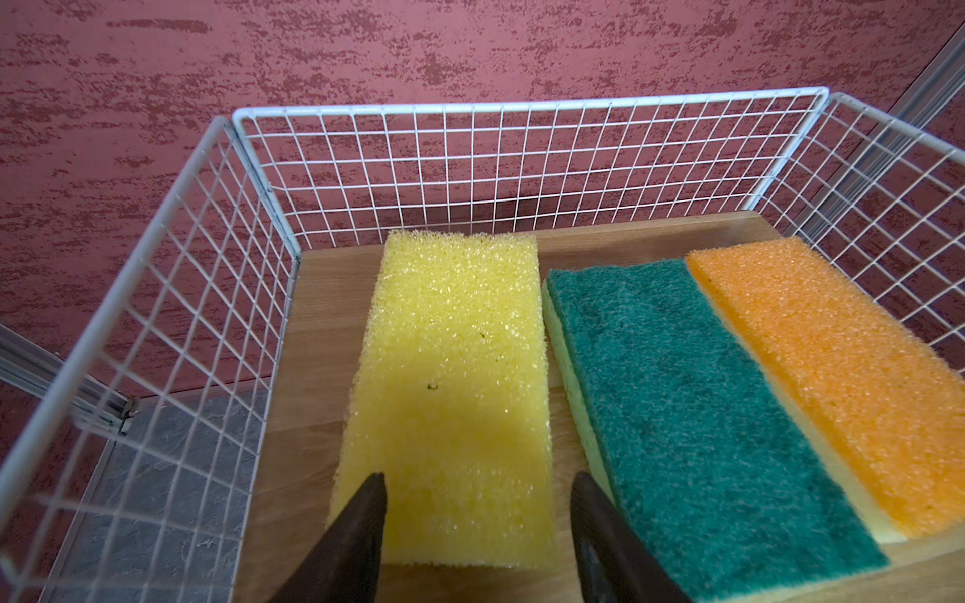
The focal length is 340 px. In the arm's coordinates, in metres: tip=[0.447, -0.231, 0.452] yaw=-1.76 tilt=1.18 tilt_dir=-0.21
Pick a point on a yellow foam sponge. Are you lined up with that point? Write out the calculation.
Yellow foam sponge: at (447, 425)
Where the gripper would land if lowered vertically: (474, 500)
Error right in the image ≈ -0.008 m
Error up in the image ≈ 0.020 m
Image right, in the arm's axes = (cos(yaw), sin(yaw)) = (cos(-1.76), sin(-1.76)) = (-0.188, -0.982)
Image up, in the arm's axes = (-sin(yaw), cos(yaw)) = (0.982, -0.188)
Move = error right * image right + error up * image up = -0.008 * (-0.188, -0.982) + 0.020 * (0.982, -0.188) = (0.021, 0.004) m
Target = tip + move = (0.447, -0.231) + (0.021, 0.004) = (0.468, -0.227) m
Distance to move = sqrt(0.021^2 + 0.004^2) = 0.021 m
Lined up (within 0.02 m)? 0.021 >= 0.02, so no
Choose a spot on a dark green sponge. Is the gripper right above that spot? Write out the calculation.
Dark green sponge: at (735, 507)
Where the gripper would land if lowered vertically: (474, 500)
Error right in the image ≈ 0.079 m
Error up in the image ≈ -0.002 m
Image right, in the arm's axes = (cos(yaw), sin(yaw)) = (cos(-1.76), sin(-1.76)) = (-0.188, -0.982)
Image up, in the arm's axes = (-sin(yaw), cos(yaw)) = (0.982, -0.188)
Move = error right * image right + error up * image up = 0.079 * (-0.188, -0.982) + (-0.002) * (0.982, -0.188) = (-0.017, -0.077) m
Target = tip + move = (0.447, -0.231) + (-0.017, -0.077) = (0.430, -0.308) m
Distance to move = sqrt((-0.017)^2 + (-0.077)^2) = 0.079 m
Lined up (within 0.02 m)? 0.079 >= 0.02, so no
